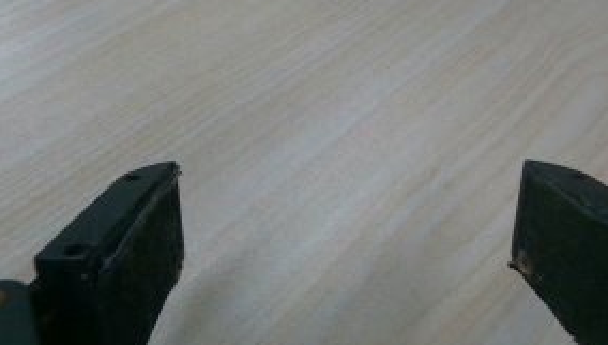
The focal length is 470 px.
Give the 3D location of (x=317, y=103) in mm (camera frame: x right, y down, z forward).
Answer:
(5, -23, 153)

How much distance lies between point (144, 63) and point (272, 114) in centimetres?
4.8

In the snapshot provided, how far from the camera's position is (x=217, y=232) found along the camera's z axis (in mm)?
128

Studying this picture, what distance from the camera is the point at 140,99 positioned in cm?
14.9

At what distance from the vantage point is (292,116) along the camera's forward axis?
0.149 meters

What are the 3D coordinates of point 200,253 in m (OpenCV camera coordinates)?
(-0.028, 0.022, 0.125)

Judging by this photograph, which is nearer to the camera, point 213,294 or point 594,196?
point 594,196

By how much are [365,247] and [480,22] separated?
0.107 meters

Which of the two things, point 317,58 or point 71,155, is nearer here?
point 71,155

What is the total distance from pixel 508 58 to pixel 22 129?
6.52 inches

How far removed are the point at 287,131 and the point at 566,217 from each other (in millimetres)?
86

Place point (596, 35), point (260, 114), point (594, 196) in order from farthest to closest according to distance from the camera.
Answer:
point (596, 35) > point (260, 114) > point (594, 196)

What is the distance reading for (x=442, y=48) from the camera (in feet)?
0.555

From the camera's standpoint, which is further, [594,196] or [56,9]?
[56,9]

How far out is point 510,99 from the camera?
6.25 inches

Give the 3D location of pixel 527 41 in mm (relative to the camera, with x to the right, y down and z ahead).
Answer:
(86, -50, 174)

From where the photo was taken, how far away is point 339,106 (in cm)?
15.3

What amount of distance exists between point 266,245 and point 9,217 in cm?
7.0

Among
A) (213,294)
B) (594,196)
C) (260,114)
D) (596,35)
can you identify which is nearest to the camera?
(594,196)

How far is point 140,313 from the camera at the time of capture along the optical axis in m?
0.076

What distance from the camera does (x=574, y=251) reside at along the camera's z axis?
0.078m

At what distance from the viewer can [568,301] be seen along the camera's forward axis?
81 mm

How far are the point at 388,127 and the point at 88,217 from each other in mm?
100
